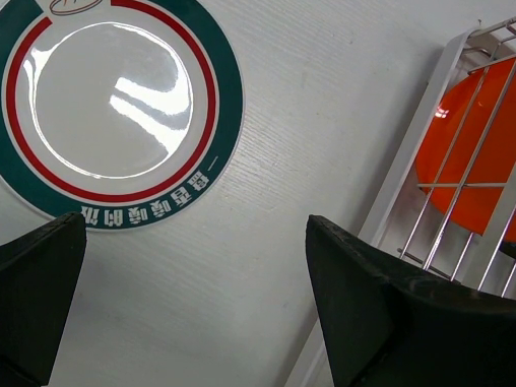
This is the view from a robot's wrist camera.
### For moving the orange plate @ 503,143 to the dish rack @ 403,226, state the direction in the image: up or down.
down

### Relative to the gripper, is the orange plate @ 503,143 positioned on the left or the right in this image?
right

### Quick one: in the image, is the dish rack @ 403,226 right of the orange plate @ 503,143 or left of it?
left

